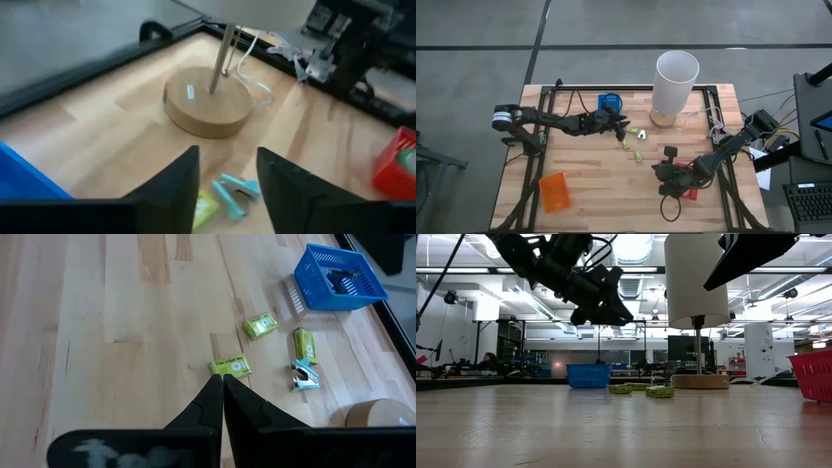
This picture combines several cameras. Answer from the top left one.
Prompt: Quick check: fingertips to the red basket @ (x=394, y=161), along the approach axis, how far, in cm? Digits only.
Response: 17.6

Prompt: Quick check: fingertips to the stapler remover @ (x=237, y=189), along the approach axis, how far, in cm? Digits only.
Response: 14.1

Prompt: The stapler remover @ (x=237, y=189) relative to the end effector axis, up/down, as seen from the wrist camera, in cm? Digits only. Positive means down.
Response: 13.3

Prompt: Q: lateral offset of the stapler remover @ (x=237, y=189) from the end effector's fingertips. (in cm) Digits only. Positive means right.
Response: 2.6

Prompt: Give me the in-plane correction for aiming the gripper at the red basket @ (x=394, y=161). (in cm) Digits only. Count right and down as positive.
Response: (26.6, 11.1)

